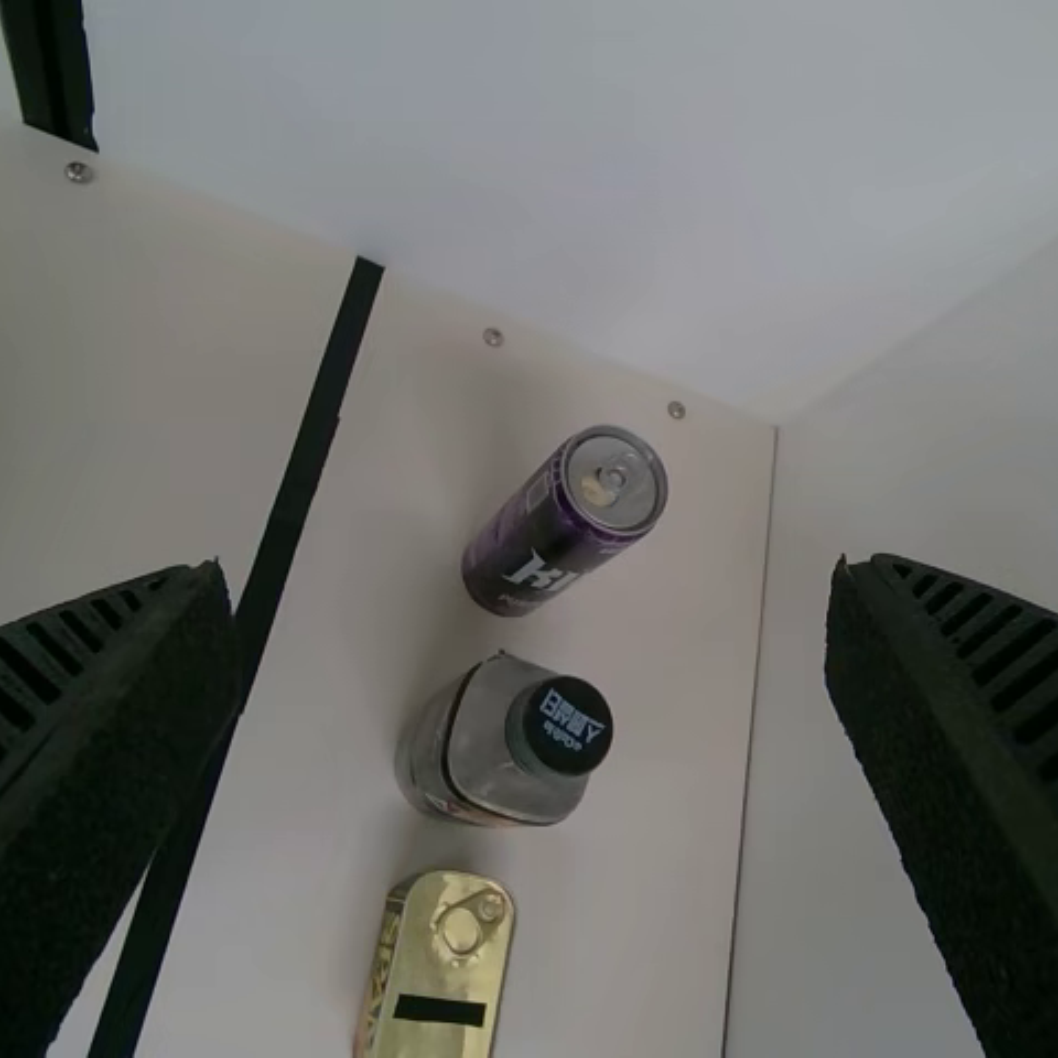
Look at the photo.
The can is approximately 2.1in in width.
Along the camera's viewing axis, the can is 15.5in out.
